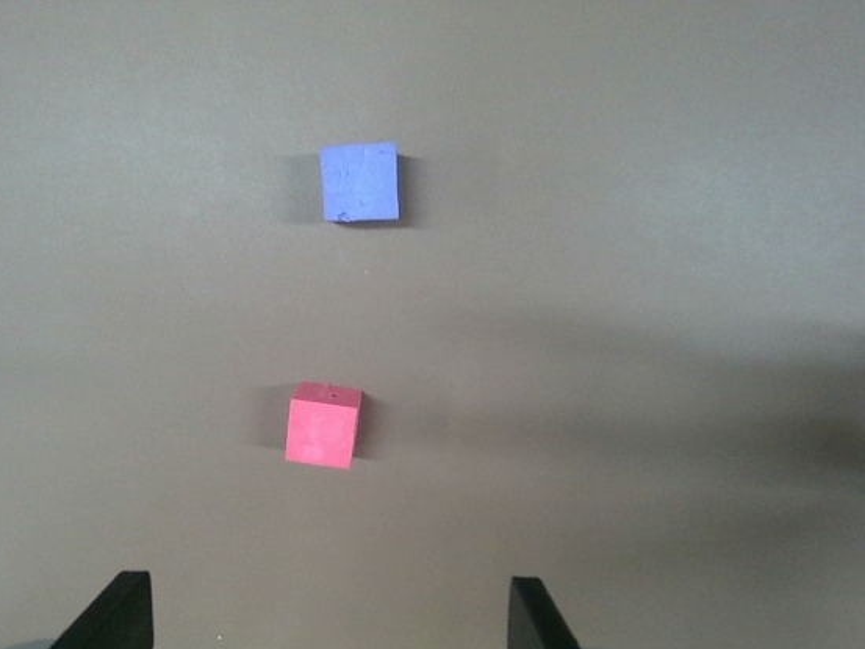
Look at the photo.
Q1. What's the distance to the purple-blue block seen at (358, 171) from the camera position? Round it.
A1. 49cm

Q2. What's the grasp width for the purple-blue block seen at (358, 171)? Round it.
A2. 6cm

